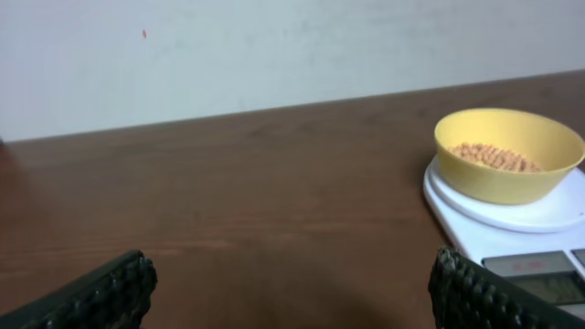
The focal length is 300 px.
the scale near column 523, row 240 forward offset from the gripper tips along the gripper's pointing direction = 12.3 cm
gripper tip distance to the pale yellow bowl near column 523, row 132 = 33.3 cm
side shift to align with the scale near column 523, row 240 = right by 19.2 cm
